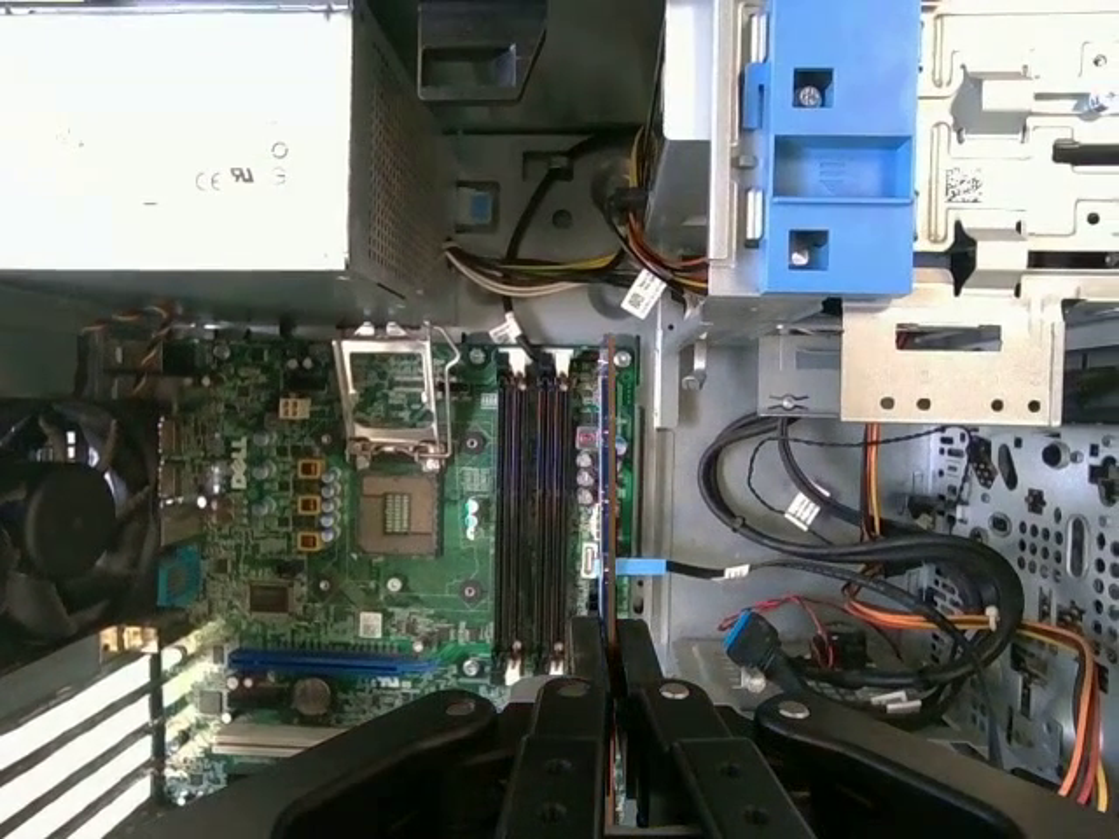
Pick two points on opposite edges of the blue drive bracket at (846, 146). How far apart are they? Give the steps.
Real size: about 4.2 cm
Endpoints: (752, 144), (913, 149)
Size in the image = sqrt((913 - 752)^2 + (149 - 144)^2) = 161 px
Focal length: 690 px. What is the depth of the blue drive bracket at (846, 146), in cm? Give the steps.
Distance from the camera = focal length * real size / size in the image = 690 * 4.2 / 161 = 18.0 cm
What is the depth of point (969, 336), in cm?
19.4
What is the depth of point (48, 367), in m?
0.27
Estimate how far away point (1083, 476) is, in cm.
23.9
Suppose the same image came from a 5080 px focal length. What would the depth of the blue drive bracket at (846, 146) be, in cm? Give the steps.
Distance from the camera = focal length * real size / size in the image = 5080 * 4.2 / 161 = 132.5 cm
